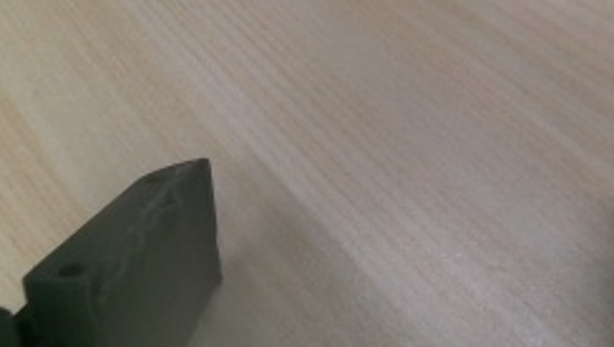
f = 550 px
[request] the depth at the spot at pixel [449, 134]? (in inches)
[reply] roughly 4.6 in
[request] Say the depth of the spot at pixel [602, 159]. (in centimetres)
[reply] roughly 10.8 cm
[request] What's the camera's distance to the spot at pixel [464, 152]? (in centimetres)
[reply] roughly 11.3 cm
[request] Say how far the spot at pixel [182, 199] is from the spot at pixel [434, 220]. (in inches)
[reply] roughly 2.0 in
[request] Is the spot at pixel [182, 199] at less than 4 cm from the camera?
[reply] no
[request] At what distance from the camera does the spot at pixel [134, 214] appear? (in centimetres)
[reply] roughly 7.5 cm
